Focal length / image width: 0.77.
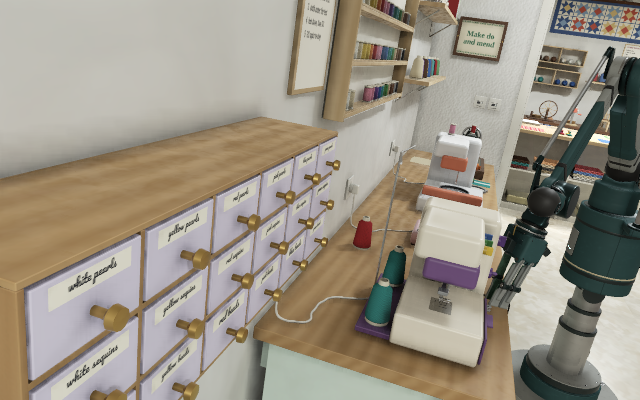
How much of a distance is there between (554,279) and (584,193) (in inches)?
87.64

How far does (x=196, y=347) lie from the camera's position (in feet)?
1.77

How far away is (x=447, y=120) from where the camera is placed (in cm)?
364.4

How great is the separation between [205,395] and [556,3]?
7.69 m

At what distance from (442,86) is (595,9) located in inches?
188.37

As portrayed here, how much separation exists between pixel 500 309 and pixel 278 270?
0.96 meters

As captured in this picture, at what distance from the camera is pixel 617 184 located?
80.64 inches

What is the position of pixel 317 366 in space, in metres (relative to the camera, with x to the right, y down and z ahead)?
(-0.006, 0.404, 1.198)

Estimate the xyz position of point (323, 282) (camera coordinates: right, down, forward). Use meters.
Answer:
(0.010, 0.247, 1.476)

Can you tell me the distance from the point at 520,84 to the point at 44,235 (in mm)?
3566

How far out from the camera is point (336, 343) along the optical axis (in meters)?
1.19

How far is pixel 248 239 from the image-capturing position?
61.3 centimetres

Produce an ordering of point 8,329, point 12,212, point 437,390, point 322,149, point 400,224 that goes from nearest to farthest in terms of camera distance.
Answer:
point 8,329 → point 12,212 → point 322,149 → point 437,390 → point 400,224

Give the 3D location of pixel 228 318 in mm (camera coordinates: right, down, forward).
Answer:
(-113, 146, 609)

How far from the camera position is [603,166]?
538.2 cm

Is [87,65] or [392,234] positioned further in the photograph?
[392,234]

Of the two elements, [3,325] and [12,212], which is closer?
[3,325]

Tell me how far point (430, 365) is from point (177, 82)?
33.88 inches

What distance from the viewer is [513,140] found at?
3.53m

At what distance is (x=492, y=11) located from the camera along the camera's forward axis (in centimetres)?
337.2

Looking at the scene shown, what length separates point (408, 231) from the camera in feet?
6.34

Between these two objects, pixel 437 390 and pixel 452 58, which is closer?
pixel 437 390

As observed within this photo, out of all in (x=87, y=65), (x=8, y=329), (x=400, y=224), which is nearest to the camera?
(x=8, y=329)
